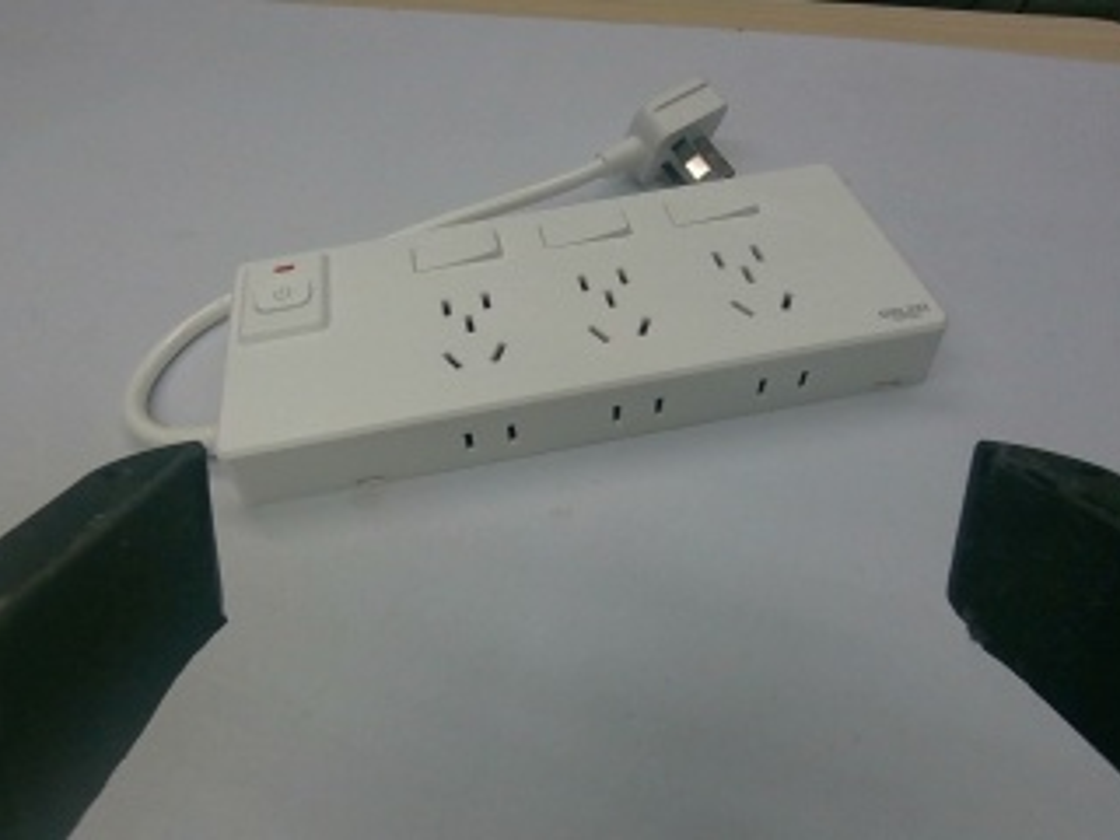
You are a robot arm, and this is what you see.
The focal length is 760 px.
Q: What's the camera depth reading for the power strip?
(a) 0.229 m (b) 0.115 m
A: a
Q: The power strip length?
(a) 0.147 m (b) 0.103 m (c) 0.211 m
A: c
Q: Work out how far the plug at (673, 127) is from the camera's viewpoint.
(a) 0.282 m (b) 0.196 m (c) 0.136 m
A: a
